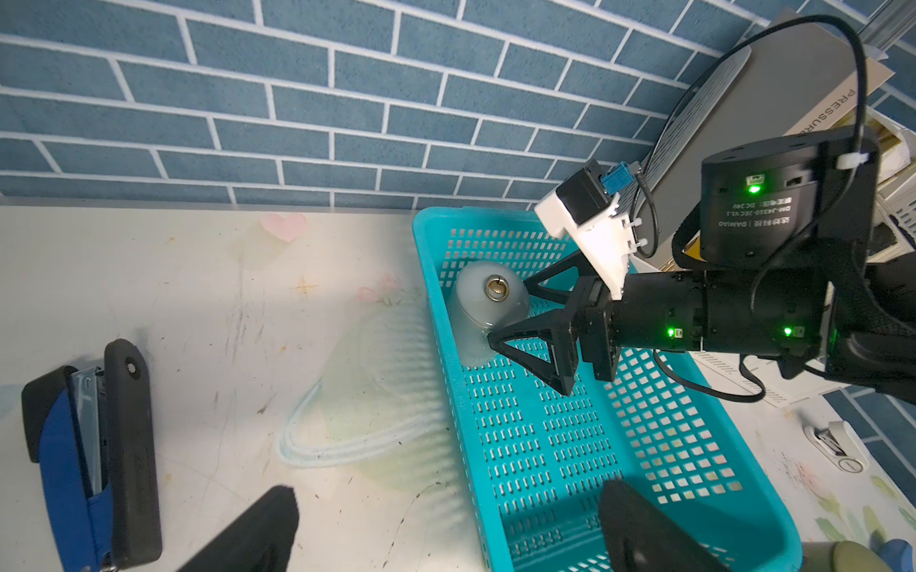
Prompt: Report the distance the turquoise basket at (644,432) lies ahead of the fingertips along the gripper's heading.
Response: 18.5 cm

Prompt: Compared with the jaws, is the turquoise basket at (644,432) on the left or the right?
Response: right

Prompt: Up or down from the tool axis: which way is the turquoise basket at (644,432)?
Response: down

